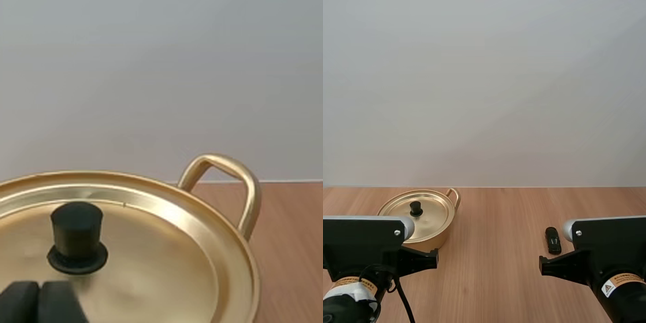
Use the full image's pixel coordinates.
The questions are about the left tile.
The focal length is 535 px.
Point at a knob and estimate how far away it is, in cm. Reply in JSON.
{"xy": [78, 237], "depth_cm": 22.7}
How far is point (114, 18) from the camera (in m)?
0.374
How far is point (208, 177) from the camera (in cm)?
44.1
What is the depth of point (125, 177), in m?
0.311
